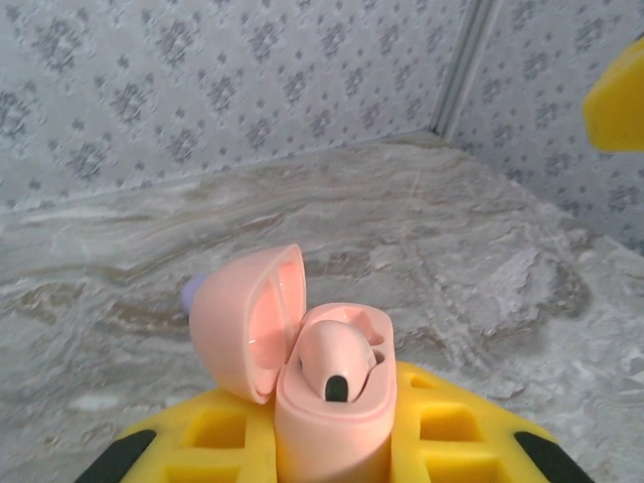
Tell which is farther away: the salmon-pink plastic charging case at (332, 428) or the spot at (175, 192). the spot at (175, 192)
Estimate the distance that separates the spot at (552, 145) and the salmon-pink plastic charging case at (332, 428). roughly 30.3 inches
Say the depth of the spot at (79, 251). roughly 15.9 inches
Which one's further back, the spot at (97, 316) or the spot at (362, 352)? the spot at (97, 316)
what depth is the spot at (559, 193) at roughly 27.6 inches
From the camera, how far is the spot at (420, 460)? roughly 2.2 inches
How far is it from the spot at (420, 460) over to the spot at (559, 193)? roughly 30.3 inches
